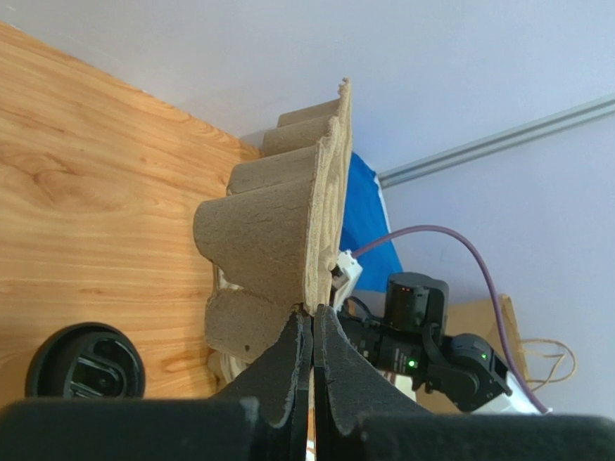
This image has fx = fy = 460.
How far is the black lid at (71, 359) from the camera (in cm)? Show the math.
Physical size ≈ 7.4 cm
Edge pixels: (31, 360), (140, 359)
Apparent size = √((140 − 31)² + (360 − 359)²) = 109 px
Depth = focal length × physical size / apparent size = 460 × 7.4 / 109 = 31.2 cm
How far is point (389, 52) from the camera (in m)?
0.589
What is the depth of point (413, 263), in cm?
100.5
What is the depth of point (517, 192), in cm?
92.9
